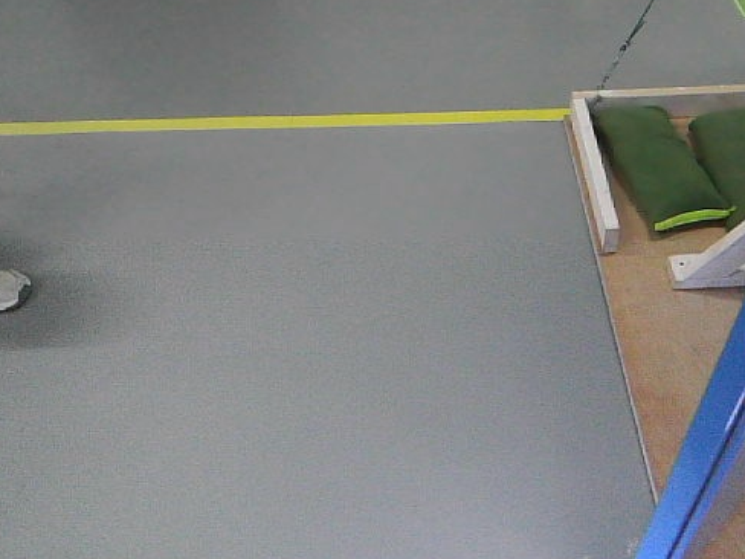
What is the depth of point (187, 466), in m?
1.46
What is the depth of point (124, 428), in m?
1.51
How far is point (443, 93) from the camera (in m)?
2.19
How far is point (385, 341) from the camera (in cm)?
162.9
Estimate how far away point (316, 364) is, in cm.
157.3
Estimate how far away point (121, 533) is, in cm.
136.7
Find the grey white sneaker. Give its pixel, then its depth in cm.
(9, 289), 166.8 cm
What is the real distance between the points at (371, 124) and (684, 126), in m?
0.87
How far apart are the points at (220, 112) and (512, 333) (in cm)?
115.9
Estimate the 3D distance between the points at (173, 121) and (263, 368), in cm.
100.9
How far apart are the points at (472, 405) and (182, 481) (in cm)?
57.5
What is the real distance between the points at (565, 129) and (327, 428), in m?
1.09
